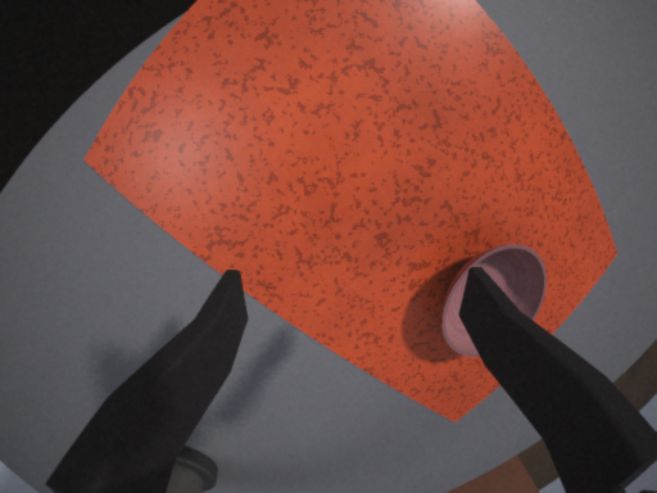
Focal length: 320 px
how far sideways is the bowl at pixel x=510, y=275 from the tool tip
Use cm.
Right by 14 centimeters

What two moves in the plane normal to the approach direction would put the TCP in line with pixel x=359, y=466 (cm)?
Right by 3 centimeters and down by 31 centimeters

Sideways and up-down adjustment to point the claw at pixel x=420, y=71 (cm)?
Right by 5 centimeters and up by 9 centimeters

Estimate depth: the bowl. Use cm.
24 centimeters

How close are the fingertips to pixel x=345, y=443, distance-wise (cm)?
27 centimeters

